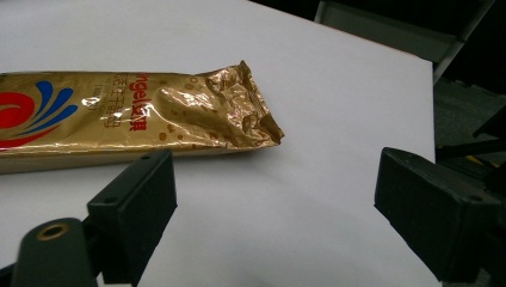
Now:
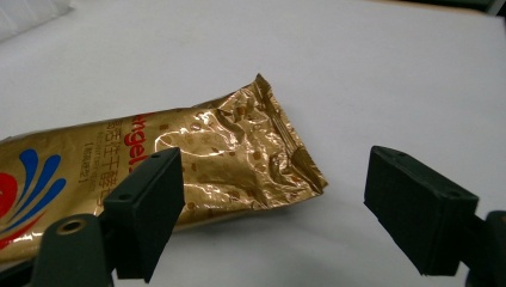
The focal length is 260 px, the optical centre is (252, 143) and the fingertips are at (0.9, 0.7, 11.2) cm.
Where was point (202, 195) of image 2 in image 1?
[189, 132]
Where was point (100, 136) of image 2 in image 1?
[109, 81]
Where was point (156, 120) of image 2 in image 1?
[157, 77]
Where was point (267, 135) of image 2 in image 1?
[244, 102]
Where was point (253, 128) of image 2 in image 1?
[233, 96]
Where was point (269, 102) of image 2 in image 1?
[248, 81]
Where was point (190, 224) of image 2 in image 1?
[178, 152]
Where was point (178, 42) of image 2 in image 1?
[175, 31]
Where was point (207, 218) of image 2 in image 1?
[191, 149]
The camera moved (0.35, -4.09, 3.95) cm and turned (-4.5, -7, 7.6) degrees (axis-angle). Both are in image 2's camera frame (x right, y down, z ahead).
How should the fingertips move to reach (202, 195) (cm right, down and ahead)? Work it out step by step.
Same point in image 1: (189, 132)
Lens distortion: small
Without the rotation = (189, 132) rotated by (4.5, 7, -7.6) degrees = (219, 118)
Shift in y = 118 − 195 = -77 px
Pixels from centre = 118 − 143 = -25 px
Depth = (focal length × move down − pixels from centre × move ahead) ÷ shift = (260 × (-4.09) − (-25) × 3.95) ÷ (-77) = (-1063.4 − (-98.75)) ÷ (-77) = -964.65 ÷ (-77) = 12.5 cm
Right of the camera = (x − centre x) × depth ÷ focal length = (202 − 252) × 12.5 ÷ 260 = -2.4 cm
Down from the camera = (y − centre y) × depth ÷ focal length = (195 − 143) × 12.5 ÷ 260 = 2.5 cm
Offset = (right, down, depth) − fingertips = (-2.4, 2.5, 12.5) − (0.9, 0.7, 11.2) = (-3.3, 1.8, 1.3) cm
Between the fingers? no
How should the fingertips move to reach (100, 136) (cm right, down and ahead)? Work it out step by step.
Same point in image 1: (109, 81)
Lens distortion: small
Without the rotation = (109, 81) rotated by (4.5, 7, -7.6) degrees = (138, 80)
Shift in y = 80 − 136 = -56 px
Pixels from centre = 80 − 143 = -63 px
Depth = (focal length × move down − pixels from centre × move ahead) ÷ shift = (260 × (-4.09) − (-63) × 3.95) ÷ (-56) = (-1063.4 − (-248.85)) ÷ (-56) = -814.55 ÷ (-56) = 14.5 cm
Right of the camera = (x − centre x) × depth ÷ focal length = (100 − 252) × 14.5 ÷ 260 = -8.5 cm
Down from the camera = (y − centre y) × depth ÷ focal length = (136 − 143) × 14.5 ÷ 260 = -0.4 cm
Offset = (right, down, depth) − fingertips = (-8.5, -0.4, 14.5) − (0.9, 0.7, 11.2) = (-9.4, -1.1, 3.3) cm
Between the fingers? no
